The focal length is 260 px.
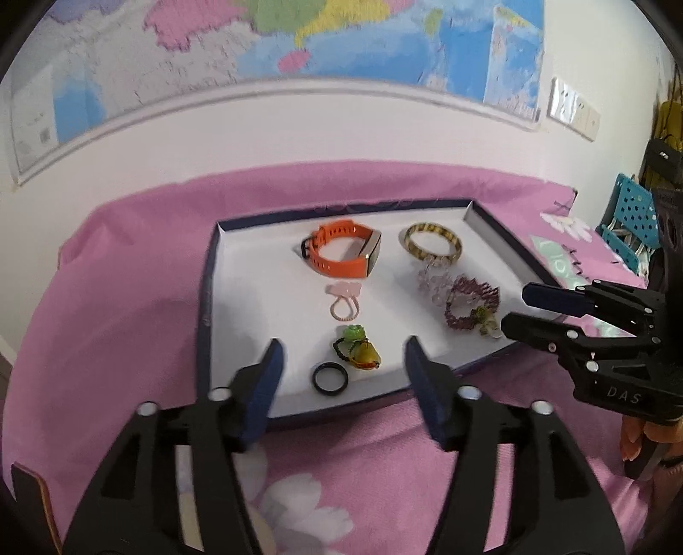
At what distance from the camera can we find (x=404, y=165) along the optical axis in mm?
338

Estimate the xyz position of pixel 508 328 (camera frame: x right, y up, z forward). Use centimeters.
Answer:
(10.4, -3.3, 13.9)

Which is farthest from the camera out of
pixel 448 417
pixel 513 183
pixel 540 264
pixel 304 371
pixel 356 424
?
pixel 513 183

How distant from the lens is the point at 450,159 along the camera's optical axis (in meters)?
0.355

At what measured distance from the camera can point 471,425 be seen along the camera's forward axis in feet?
0.191

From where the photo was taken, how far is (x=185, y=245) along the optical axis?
0.814 ft

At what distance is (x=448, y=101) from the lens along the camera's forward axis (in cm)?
28.9

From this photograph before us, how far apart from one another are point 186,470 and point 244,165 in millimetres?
319

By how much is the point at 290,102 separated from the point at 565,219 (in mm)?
526

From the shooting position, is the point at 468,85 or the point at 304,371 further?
the point at 468,85

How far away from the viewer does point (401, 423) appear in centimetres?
13.7

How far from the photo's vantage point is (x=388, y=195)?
1.122 ft

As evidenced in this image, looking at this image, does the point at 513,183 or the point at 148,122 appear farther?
the point at 513,183

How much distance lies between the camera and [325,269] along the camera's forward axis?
0.706ft

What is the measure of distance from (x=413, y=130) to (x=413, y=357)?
323 millimetres

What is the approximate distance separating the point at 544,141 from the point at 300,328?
21.84 inches

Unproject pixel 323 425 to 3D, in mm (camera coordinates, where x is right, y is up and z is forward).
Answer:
(-11, -87, 134)
